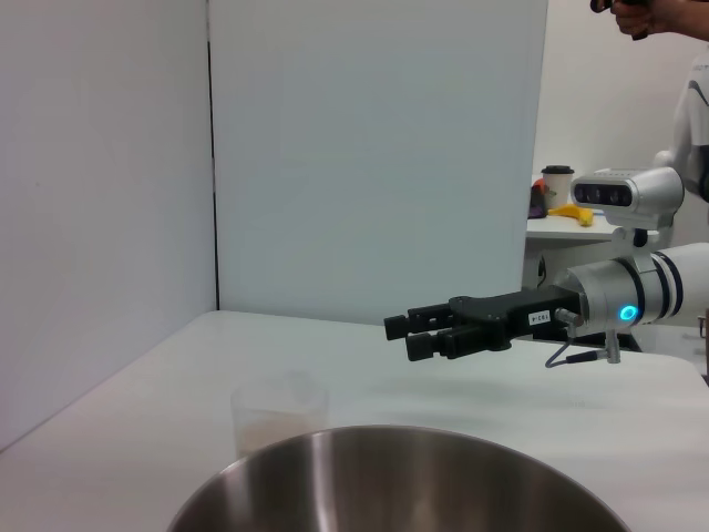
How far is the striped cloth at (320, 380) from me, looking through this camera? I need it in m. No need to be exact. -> This photo doesn't show any striped cloth.
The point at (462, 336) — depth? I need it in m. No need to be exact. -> It's about 0.53 metres away.
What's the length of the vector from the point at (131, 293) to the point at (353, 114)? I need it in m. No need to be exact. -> Around 0.34 metres, point to point.
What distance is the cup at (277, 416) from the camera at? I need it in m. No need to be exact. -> 0.47 metres from the camera.
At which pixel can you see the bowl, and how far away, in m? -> (410, 477), 0.43 metres
